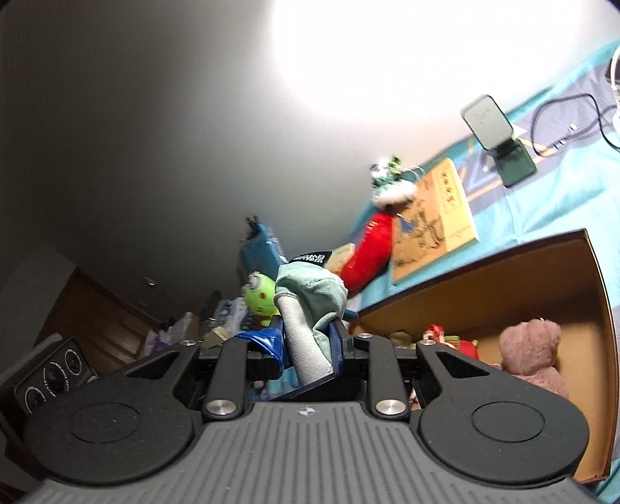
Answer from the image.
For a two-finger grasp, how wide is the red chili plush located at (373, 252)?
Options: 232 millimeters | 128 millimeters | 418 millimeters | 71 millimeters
71 millimeters

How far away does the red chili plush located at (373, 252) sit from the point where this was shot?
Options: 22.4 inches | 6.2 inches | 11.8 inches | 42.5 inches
22.4 inches

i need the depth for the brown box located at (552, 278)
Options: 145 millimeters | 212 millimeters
212 millimeters

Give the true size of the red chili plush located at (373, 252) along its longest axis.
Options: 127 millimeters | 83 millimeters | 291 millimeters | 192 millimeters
192 millimeters

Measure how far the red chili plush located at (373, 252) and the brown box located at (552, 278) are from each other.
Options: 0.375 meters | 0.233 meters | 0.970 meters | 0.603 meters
0.375 meters

